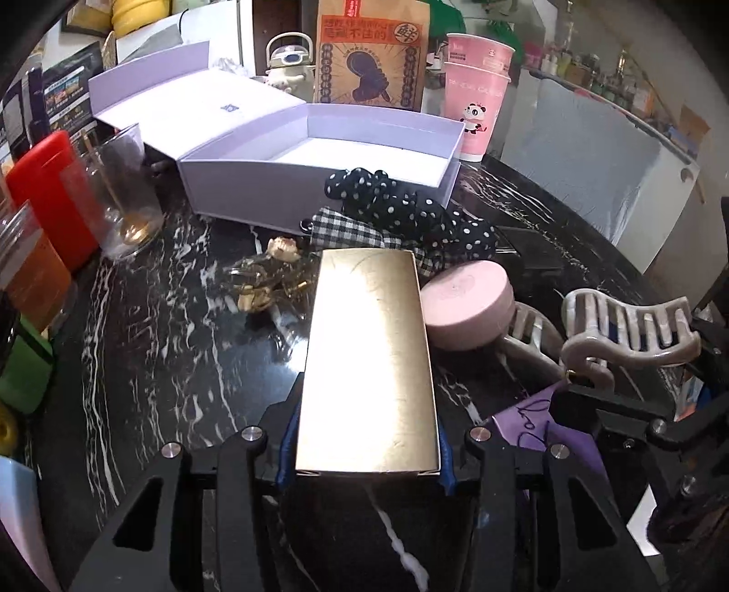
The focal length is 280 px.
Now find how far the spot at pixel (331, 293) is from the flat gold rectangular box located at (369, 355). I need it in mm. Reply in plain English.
roughly 32 mm
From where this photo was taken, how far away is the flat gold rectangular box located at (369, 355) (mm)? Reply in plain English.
Close to 96 mm.
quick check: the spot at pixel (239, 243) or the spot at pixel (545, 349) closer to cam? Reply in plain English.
The spot at pixel (545, 349) is nearer.
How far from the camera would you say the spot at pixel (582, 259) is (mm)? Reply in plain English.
Around 202 mm.
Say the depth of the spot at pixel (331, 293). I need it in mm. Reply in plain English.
114 mm.
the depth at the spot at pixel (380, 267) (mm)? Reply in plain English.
Roughly 123 mm from the viewpoint.
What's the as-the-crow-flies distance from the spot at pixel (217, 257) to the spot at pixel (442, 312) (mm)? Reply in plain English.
About 161 mm.
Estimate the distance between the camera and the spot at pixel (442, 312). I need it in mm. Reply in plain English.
122 mm or so.
